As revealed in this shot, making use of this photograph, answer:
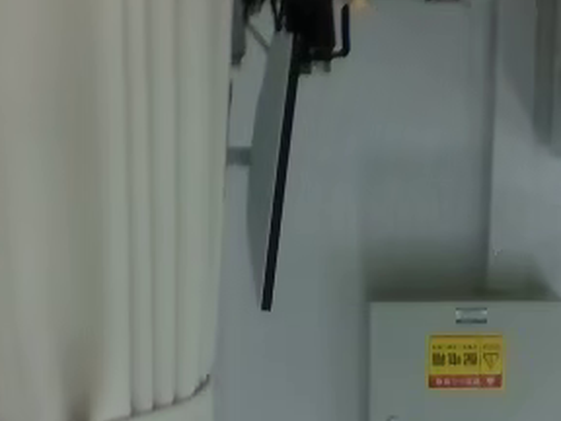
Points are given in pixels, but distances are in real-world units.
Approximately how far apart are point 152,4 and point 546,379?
2.61 m

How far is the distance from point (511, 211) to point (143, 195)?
247.5cm

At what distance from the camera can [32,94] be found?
2.306ft

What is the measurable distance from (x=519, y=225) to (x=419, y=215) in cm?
26.2

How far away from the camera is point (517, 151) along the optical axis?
3.09 m

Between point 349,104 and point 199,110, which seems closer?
point 199,110

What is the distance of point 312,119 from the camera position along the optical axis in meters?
3.10

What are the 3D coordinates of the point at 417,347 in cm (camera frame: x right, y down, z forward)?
(36.8, 36.7, 314.4)

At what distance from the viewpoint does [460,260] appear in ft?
10.29

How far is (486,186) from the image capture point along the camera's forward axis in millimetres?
3106

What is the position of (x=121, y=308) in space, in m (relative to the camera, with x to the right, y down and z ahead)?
(-0.099, 0.061, 0.735)

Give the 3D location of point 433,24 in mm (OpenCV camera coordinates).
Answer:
(387, -469, 3046)

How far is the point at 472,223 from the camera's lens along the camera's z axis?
10.238 feet

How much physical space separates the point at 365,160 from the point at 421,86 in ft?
0.78

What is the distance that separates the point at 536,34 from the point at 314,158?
2.116 feet

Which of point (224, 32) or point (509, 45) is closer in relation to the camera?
point (224, 32)

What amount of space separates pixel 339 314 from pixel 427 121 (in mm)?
561

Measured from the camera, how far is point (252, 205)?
5.742 ft

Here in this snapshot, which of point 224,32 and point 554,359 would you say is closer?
point 224,32

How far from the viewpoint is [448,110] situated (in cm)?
308.0

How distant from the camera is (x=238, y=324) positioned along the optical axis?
3195 mm
